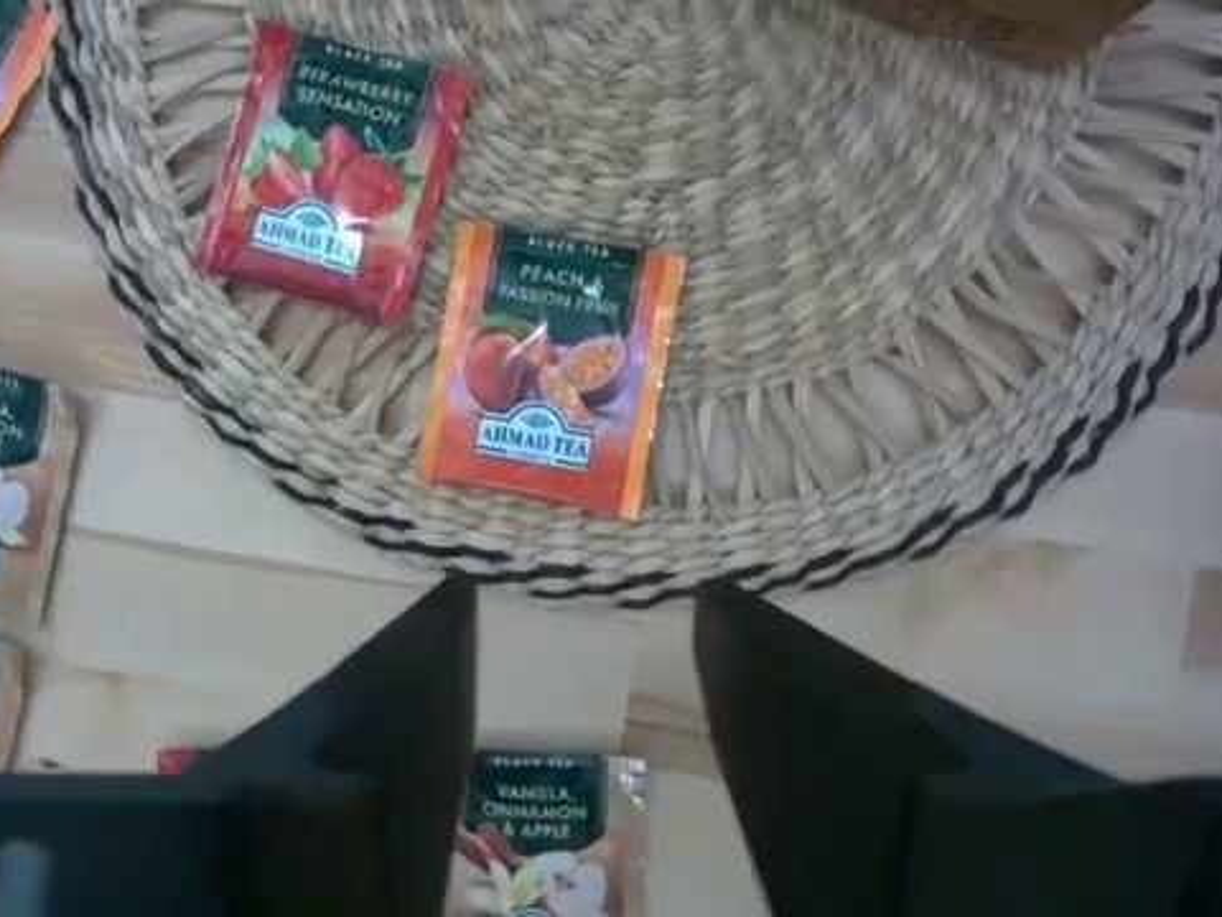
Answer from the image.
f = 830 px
Query: If some code reports x(the orange tea sachet at <561, 309>) > x(the red strawberry sachet at <339, 156>) for this photo, which way across the image, left or right, does its x-axis run?
A) left
B) right
Result: B
Query: After rotating the image a quarter turn to the right, would the red strawberry sachet at <339, 156> sit above or below the orange tea sachet at <561, 309>?
A) above
B) below
Result: A
Query: Using top-left origin pixel coordinates, which of the orange tea sachet at <561, 309> or the red strawberry sachet at <339, 156> has the minimum vertical coordinate?
A) the orange tea sachet
B) the red strawberry sachet
Result: B
